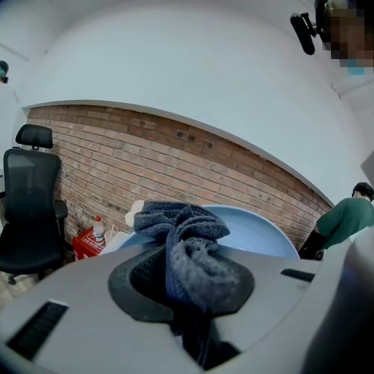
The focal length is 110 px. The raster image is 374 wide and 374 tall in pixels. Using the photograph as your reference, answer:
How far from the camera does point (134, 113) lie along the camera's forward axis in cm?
60.3

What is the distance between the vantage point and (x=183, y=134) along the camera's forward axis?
641mm

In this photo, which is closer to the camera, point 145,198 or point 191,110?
point 191,110

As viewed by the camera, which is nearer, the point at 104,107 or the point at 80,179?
the point at 104,107

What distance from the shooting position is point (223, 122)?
19.43 inches

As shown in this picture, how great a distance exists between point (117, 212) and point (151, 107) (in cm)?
71.6

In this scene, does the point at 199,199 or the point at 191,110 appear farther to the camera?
the point at 199,199

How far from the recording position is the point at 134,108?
521mm

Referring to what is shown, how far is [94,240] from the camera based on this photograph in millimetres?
575

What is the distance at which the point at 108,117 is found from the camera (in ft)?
1.953

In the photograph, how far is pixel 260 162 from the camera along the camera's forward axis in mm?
691

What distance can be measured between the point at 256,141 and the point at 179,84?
50.5 centimetres

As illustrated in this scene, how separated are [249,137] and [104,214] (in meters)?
1.080

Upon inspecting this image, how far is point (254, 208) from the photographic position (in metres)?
0.736

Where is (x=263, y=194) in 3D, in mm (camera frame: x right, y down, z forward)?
(561, 51, 724)

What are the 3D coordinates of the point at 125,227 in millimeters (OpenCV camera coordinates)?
(-448, 304, 720)

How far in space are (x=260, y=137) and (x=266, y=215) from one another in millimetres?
590
